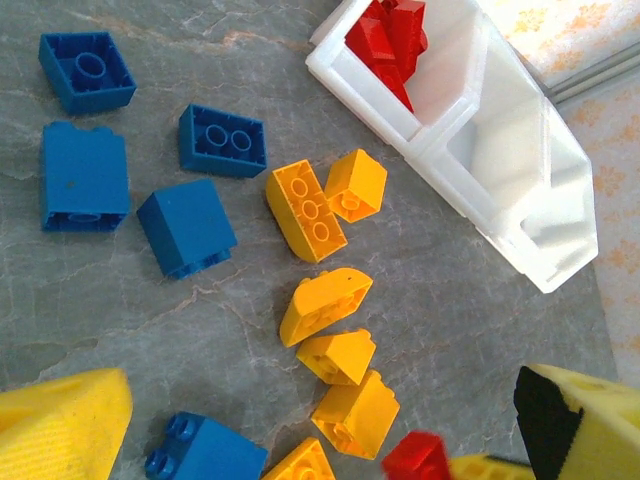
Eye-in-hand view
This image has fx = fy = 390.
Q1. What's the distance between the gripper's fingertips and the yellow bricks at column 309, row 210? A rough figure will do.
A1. Estimated at 178 mm.

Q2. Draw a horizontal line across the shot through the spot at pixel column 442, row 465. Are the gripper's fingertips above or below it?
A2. In the shot, the gripper's fingertips are above the spot at pixel column 442, row 465.

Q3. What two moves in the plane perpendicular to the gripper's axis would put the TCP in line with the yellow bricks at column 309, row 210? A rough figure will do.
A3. The sideways and vertical offset from the gripper's axis to the yellow bricks at column 309, row 210 is 8 mm to the left and 24 mm down.

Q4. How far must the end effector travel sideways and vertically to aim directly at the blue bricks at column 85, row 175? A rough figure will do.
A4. That's 102 mm to the left and 24 mm up.

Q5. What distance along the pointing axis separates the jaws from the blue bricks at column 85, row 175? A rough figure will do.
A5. 94 mm forward.

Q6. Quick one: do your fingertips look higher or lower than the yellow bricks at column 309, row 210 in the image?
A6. The fingertips are lower in the image.

